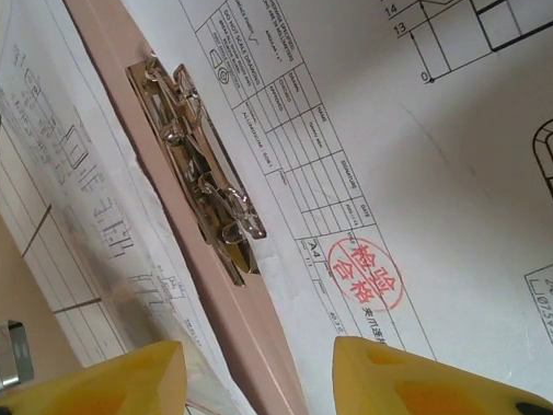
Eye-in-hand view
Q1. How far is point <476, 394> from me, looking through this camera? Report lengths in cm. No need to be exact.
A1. approximately 7 cm

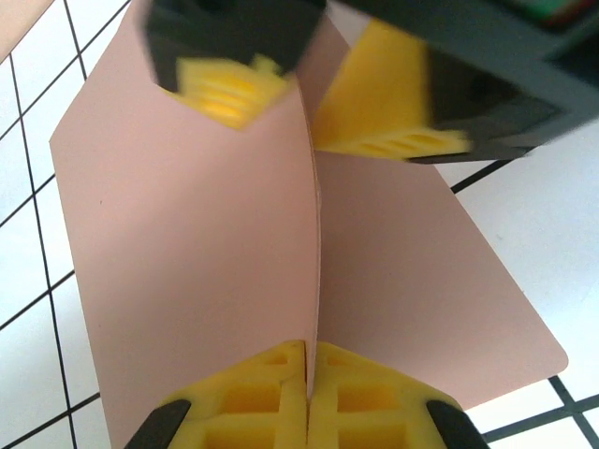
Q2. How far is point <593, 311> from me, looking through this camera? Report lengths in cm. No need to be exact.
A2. approximately 14 cm

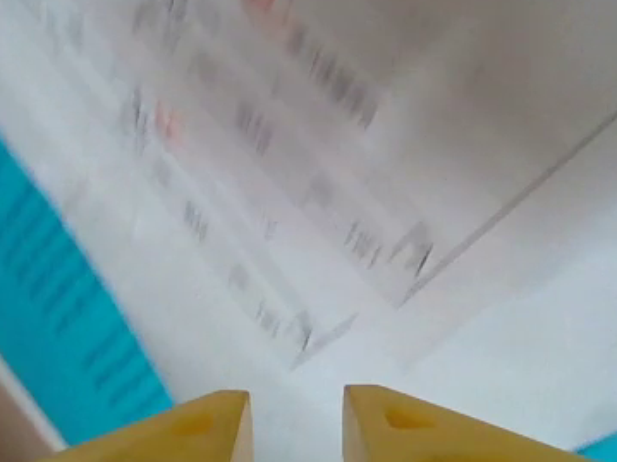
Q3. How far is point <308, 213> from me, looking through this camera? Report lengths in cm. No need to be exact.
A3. approximately 14 cm

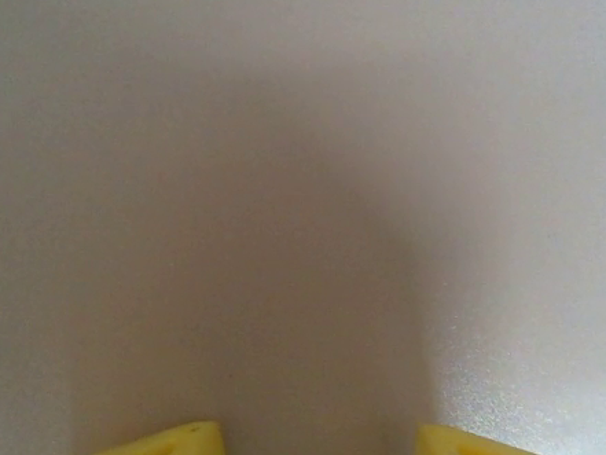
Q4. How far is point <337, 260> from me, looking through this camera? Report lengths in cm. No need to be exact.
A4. approximately 9 cm

